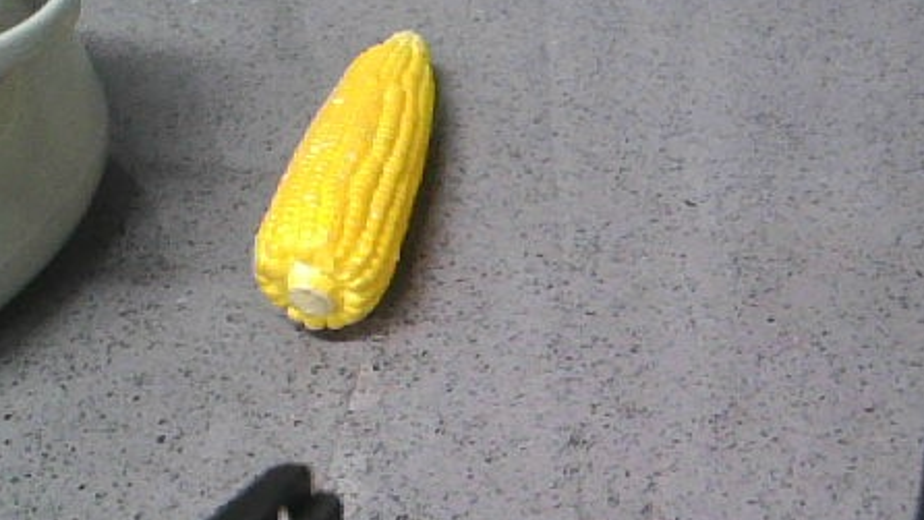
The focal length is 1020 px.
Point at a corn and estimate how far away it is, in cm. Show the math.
Position in the image: (330, 237)
Opposite edges: (294, 152), (410, 202)
Size in pixels = √((410 − 294)² + (202 − 152)²) = 126 px
Real size ≈ 4.9 cm
Distance from the camera = focal length × real size / size in pixels = 1020 × 4.9 / 126 = 39.7 cm
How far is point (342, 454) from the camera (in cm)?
35.5
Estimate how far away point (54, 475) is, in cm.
35.1
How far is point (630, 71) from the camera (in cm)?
52.8
